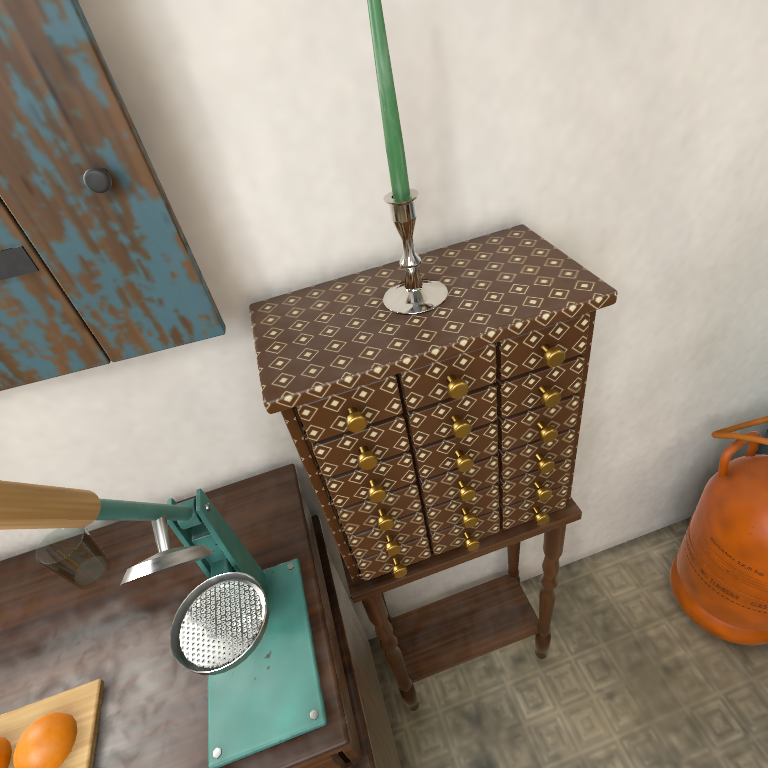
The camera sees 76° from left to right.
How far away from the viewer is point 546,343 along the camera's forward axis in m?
0.634

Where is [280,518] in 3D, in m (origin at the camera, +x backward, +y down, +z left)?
(-0.867, 0.237, 0.182)

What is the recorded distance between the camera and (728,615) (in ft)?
4.230

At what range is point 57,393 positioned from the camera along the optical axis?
74.4 cm

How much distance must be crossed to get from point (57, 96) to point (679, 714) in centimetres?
173.6

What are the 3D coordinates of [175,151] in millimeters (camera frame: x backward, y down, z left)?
(-599, -283, 254)

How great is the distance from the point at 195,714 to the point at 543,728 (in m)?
1.028

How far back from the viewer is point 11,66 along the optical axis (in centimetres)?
44.1

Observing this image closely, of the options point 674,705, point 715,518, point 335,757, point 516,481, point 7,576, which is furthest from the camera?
point 674,705

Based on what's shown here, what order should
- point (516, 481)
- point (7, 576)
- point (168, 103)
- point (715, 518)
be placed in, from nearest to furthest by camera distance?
1. point (168, 103)
2. point (516, 481)
3. point (7, 576)
4. point (715, 518)

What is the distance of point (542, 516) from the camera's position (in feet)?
2.769

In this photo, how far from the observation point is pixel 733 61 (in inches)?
28.81

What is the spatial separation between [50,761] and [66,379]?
49.6cm

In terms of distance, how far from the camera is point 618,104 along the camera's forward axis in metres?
0.721

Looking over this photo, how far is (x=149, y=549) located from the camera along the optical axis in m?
0.863

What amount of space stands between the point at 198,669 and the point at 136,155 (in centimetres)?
55.7

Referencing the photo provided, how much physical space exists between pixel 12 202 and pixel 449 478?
632mm

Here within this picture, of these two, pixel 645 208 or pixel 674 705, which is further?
pixel 674 705

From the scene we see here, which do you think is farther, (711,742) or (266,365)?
(711,742)

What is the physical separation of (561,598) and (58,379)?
1464mm

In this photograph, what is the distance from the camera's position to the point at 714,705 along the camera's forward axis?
126.2cm

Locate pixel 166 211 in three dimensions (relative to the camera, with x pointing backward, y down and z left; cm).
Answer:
(-54.2, -19.0, 24.0)

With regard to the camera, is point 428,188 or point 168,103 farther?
point 428,188
